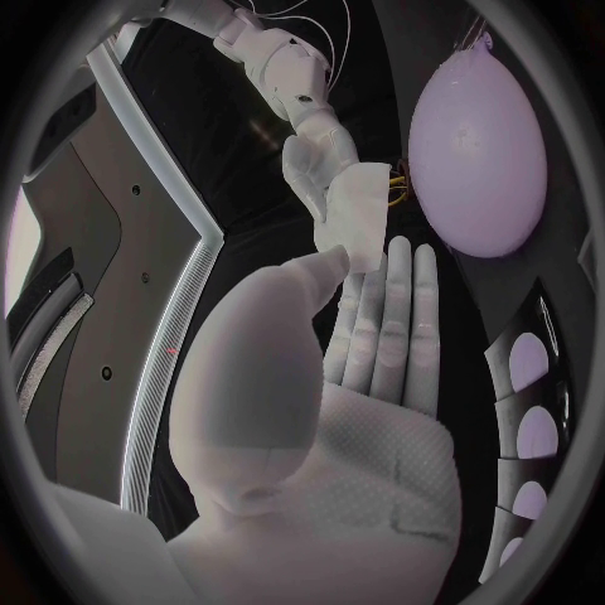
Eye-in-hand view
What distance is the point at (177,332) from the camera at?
1172 mm
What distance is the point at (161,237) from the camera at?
1076 mm
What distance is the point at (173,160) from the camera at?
1078 mm
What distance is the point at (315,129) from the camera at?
174 mm
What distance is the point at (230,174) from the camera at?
1215 mm
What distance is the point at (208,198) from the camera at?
1427 mm
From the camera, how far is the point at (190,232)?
1352 mm
